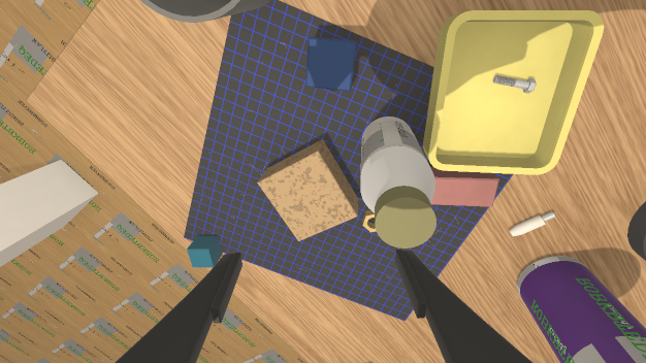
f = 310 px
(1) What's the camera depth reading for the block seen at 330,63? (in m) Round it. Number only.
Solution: 0.22
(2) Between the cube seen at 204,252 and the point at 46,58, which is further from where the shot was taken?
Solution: point at 46,58
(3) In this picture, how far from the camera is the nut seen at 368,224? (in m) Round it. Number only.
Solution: 0.31
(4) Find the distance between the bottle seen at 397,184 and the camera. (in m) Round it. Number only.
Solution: 0.17
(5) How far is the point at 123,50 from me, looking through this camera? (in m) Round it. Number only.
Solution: 0.27
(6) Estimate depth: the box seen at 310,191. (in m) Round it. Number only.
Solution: 0.27
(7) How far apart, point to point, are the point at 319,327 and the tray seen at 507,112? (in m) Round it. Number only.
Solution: 0.31
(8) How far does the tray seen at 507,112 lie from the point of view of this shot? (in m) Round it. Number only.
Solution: 0.25
